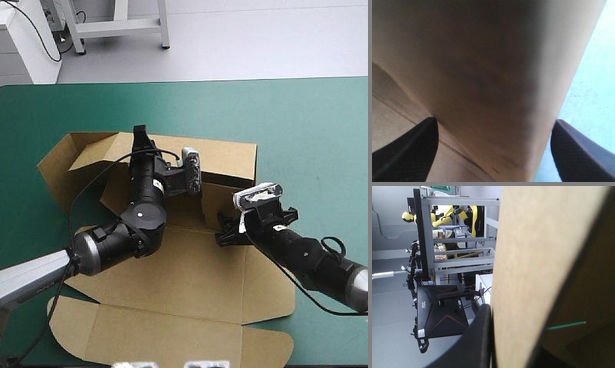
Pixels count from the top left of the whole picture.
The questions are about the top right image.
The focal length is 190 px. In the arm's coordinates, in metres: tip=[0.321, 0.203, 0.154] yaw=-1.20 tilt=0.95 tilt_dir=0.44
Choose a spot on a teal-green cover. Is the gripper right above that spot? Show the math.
Teal-green cover: pixel (596, 95)
Going straight down, the gripper lands at: (500, 155)
Gap right in the picture ≈ 0.105 m
Gap up in the picture ≈ 0.063 m
Picture right, in the arm's axes = (cos(yaw), sin(yaw)) = (cos(-1.20), sin(-1.20)) = (0.362, -0.932)
Picture up, in the arm's axes = (-sin(yaw), cos(yaw)) = (0.932, 0.362)
Move = gap right × picture right + gap up × picture up = 0.105 × (0.362, -0.932) + 0.063 × (0.932, 0.362) = (0.097, -0.075) m
Target = tip + move = (0.321, 0.203) + (0.097, -0.075) = (0.418, 0.128) m
Length of the move = √(0.097² + (-0.075)²) = 0.123 m
Lined up (within 0.02 m)? 0.123 ≥ 0.02, so no
